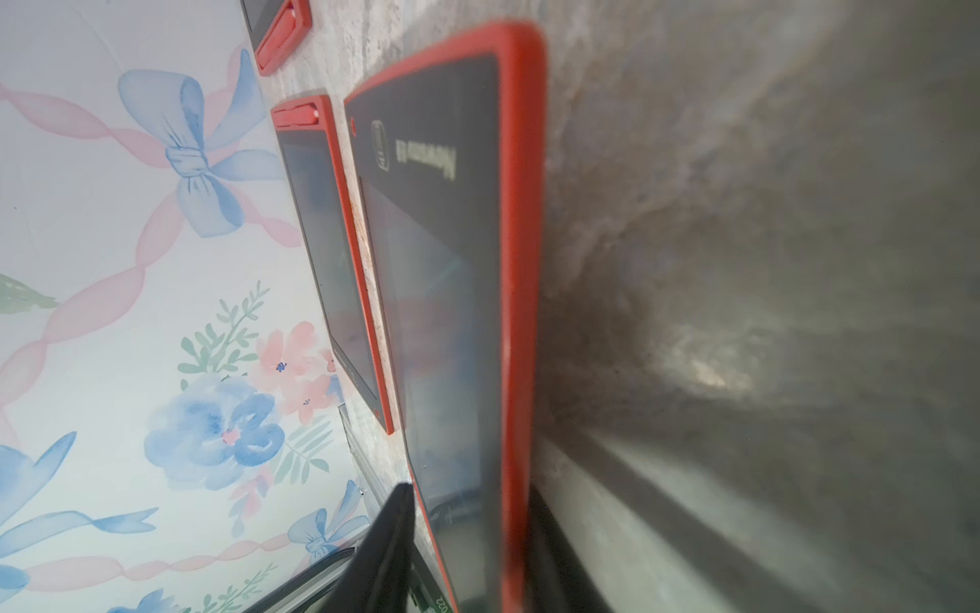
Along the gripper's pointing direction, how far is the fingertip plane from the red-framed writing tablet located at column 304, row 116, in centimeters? Counting only the direction the gripper points, the red-framed writing tablet located at column 304, row 116 is ahead of the jaw tips by 18.4 cm.
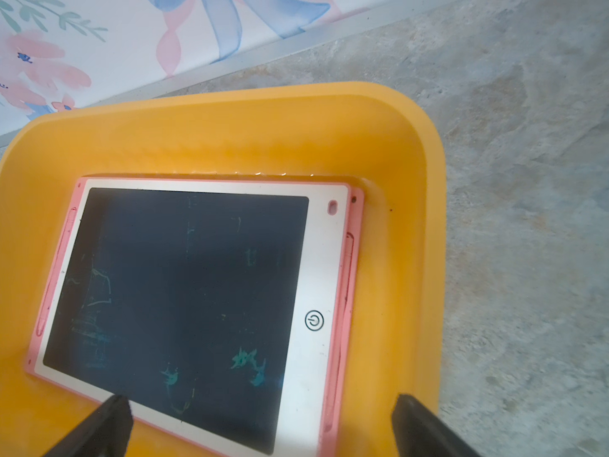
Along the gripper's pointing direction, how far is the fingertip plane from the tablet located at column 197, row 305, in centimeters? Counting only the direction the gripper points, the tablet located at column 197, row 305 is ahead of the jaw tips by 11.4 cm.
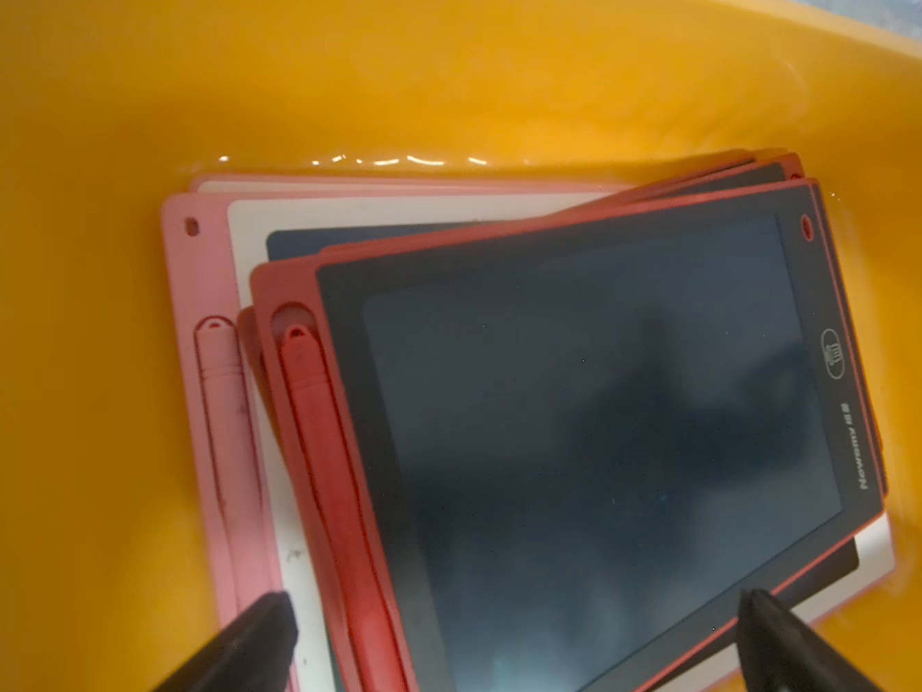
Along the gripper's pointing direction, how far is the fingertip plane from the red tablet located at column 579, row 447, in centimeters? Counting only the direction the gripper points, the red tablet located at column 579, row 447 is ahead of the jaw tips by 5.8 cm.
